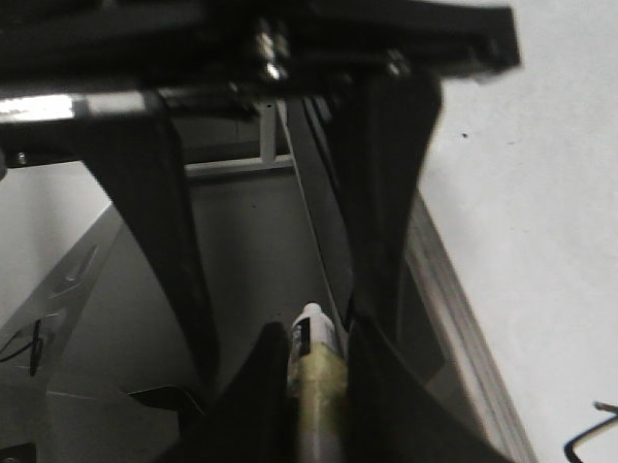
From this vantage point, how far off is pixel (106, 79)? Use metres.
0.123

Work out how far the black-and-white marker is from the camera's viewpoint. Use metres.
0.103

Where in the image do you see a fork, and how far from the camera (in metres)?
No fork in view

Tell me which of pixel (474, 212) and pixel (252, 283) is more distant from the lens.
pixel (252, 283)

